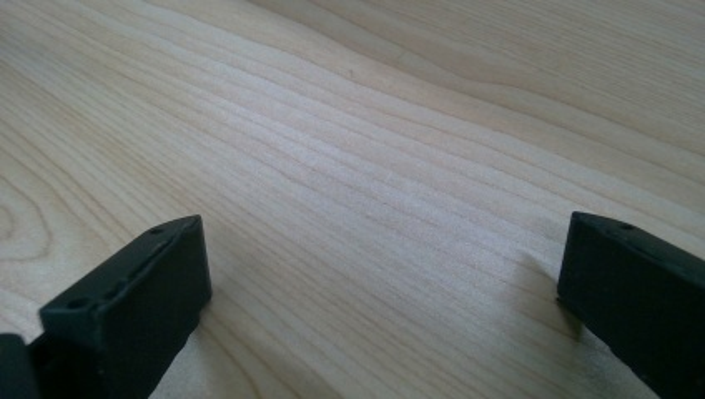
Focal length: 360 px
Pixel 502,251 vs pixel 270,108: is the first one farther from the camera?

no

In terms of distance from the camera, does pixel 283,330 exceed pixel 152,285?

yes

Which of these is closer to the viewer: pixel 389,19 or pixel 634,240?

pixel 634,240

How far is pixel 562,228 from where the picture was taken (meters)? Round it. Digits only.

0.11

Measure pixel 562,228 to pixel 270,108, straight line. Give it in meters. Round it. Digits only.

0.10

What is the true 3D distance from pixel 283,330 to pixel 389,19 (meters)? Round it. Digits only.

0.13

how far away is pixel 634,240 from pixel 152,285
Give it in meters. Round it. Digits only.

0.09

